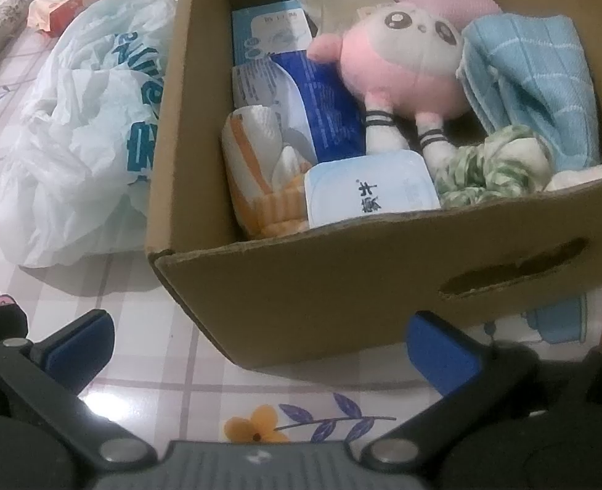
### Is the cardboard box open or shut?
Open

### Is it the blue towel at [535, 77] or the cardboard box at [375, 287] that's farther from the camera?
The blue towel.

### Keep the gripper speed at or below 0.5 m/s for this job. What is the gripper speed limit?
The gripper speed limit is 0.5 m/s.

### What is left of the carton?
A white plastic bag

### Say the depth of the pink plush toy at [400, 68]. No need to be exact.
268 mm.

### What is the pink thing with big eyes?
It is a plush toy.

